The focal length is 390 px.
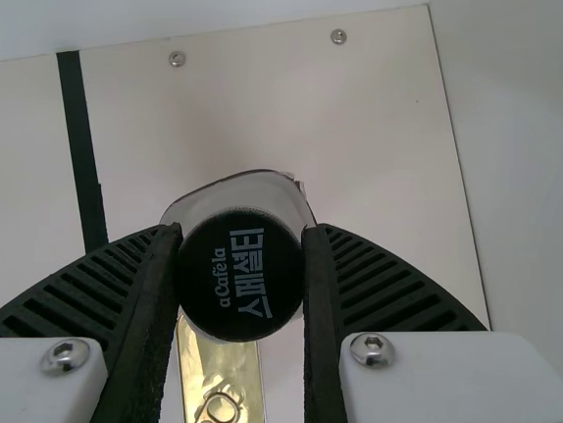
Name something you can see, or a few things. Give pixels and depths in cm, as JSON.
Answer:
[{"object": "black cap", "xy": [240, 275], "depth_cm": 10.6}]

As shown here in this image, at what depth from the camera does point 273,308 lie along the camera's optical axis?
0.11m

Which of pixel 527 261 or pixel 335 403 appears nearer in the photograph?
pixel 335 403

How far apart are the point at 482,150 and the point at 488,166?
14mm

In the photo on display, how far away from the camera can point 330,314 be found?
0.08 m

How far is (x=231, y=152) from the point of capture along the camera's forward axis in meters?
0.32

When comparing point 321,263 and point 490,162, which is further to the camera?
point 490,162

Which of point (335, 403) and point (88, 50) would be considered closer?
point (335, 403)

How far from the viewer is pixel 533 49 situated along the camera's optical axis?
0.24 m

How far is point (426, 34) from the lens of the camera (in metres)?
0.34

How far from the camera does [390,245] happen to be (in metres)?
0.32

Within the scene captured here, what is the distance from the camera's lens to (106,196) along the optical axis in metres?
0.31

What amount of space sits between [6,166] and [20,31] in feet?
0.34

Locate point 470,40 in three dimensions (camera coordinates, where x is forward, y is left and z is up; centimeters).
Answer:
(29.7, -14.5, 13.1)

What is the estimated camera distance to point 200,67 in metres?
0.32

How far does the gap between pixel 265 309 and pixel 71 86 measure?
0.29 metres

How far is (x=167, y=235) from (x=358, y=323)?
0.199 ft

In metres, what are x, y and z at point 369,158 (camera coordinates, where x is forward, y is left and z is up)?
(0.327, -0.074, 0.045)
